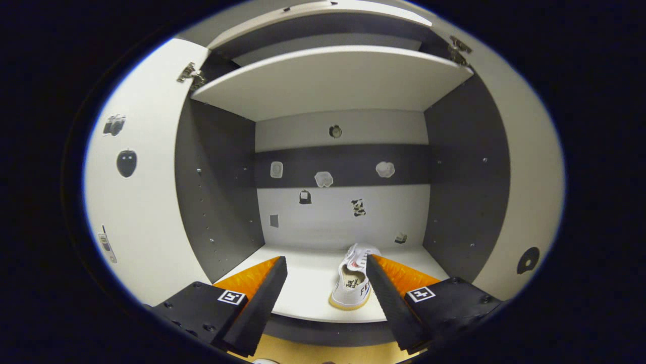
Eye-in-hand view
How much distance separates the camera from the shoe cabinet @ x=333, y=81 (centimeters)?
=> Somewhere near 23.0 cm.
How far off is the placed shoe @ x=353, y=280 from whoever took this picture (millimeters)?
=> Close to 214 mm.
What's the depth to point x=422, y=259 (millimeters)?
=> About 320 mm from the camera.
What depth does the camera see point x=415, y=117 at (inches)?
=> About 14.0 in.
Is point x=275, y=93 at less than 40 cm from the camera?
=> yes
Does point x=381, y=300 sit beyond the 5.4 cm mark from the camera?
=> yes
